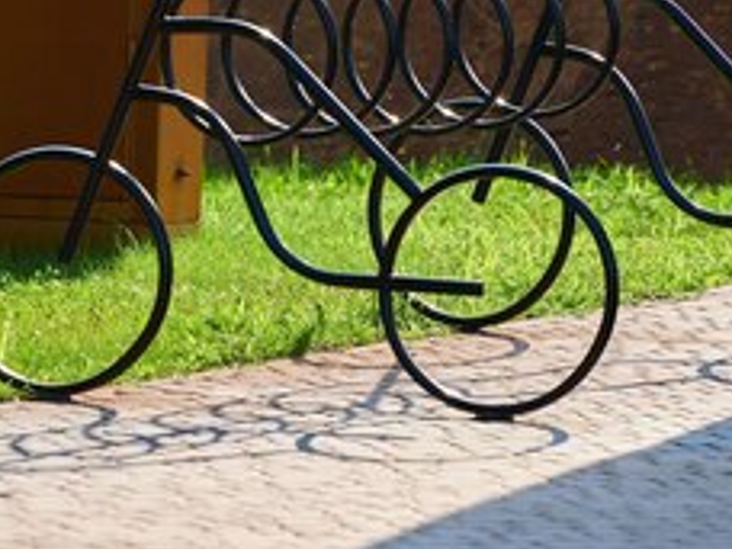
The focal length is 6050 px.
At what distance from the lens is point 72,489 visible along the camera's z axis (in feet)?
48.4

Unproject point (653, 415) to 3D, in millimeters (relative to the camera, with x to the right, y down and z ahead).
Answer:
(799, 393, 16885)

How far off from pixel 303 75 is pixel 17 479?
2.80 metres

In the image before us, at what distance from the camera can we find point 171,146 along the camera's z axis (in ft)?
78.7

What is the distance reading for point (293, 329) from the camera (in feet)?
64.7

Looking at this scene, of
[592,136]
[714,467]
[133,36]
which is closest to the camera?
[714,467]

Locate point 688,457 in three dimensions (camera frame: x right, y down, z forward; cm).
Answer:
(83, 47, 1563)

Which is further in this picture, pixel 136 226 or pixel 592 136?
pixel 592 136

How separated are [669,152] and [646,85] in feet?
5.00

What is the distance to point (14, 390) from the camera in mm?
17647

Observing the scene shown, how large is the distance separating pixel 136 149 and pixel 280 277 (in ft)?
5.48

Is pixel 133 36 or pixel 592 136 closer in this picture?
pixel 133 36

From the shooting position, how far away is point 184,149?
24.2 m

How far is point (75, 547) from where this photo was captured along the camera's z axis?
13272 millimetres

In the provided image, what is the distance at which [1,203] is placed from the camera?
2340 centimetres

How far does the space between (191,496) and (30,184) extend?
8.93 meters

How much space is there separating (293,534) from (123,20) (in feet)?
33.2

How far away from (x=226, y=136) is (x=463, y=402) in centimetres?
125

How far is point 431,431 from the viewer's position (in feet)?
54.0

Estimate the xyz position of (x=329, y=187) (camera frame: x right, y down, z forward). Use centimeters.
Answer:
(-17, -40, 2780)

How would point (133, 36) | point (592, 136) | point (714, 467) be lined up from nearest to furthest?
point (714, 467) < point (133, 36) < point (592, 136)

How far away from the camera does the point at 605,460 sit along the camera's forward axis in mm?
15555
